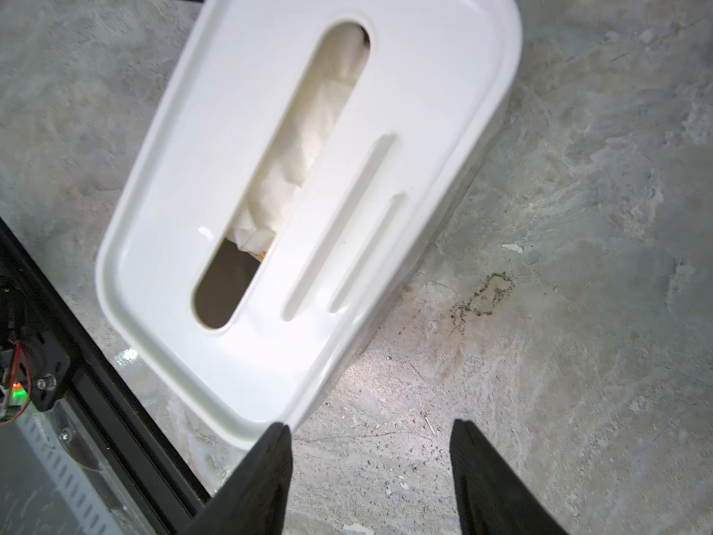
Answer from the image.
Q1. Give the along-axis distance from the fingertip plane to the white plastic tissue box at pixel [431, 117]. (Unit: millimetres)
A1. 49

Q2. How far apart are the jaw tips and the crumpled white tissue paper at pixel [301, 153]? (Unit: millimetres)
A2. 101

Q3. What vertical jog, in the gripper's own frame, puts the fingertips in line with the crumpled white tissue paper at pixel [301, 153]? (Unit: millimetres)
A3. up by 71

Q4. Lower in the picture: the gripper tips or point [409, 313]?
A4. the gripper tips

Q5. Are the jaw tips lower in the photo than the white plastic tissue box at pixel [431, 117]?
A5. yes

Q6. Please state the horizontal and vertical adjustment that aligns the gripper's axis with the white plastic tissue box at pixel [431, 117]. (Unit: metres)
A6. right by 0.021, up by 0.084

